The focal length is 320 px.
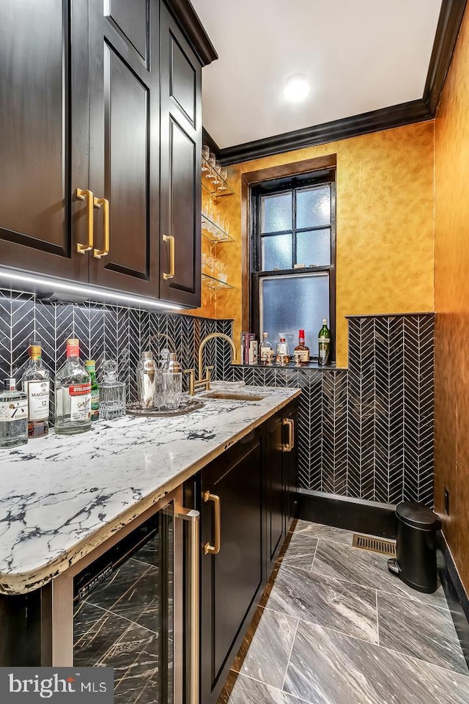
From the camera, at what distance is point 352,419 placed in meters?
2.19

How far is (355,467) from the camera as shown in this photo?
7.15ft

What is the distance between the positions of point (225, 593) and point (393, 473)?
4.90 feet

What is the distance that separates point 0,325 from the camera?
3.50ft

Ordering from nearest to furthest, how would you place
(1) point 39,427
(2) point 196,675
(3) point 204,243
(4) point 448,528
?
1. (2) point 196,675
2. (1) point 39,427
3. (4) point 448,528
4. (3) point 204,243

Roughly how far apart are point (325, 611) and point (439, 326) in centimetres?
161

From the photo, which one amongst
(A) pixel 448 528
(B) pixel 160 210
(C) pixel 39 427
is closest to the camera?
(C) pixel 39 427

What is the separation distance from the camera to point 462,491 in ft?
4.59

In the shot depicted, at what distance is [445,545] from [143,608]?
1591mm

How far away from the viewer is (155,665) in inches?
29.7

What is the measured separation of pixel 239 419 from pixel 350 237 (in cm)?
162

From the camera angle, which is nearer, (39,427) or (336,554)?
(39,427)

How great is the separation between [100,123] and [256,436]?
4.06 ft

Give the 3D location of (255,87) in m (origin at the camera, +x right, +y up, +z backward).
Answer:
(0.12, 1.57, -1.91)

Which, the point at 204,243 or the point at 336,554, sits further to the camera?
the point at 204,243

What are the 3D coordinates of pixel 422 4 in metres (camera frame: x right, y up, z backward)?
(0.84, 1.56, -1.44)

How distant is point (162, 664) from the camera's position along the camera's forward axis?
2.54 feet

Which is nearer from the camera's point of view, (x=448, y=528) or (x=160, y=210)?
(x=160, y=210)

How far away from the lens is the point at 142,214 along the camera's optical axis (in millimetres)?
1233

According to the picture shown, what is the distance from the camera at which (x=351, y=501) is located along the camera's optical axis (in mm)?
2176

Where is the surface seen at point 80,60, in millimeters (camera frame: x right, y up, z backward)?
(-449, 851, -938)

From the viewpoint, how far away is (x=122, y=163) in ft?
3.66

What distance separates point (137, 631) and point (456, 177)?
2.13 meters
